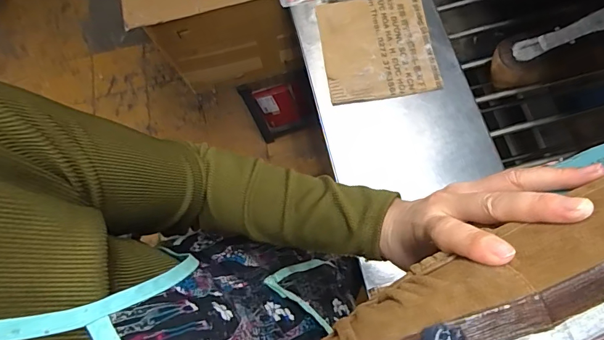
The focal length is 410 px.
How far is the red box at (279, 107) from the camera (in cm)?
130.0
